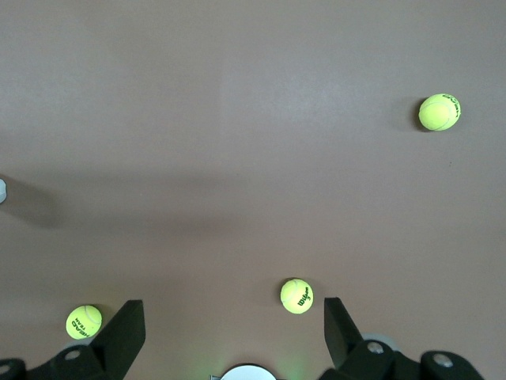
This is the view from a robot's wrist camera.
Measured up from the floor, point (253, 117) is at 0.0 in.
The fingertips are 18.5 in off the floor.
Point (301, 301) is 2.2 in above the floor.
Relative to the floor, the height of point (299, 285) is 1.6 in.
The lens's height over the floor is 24.3 in.
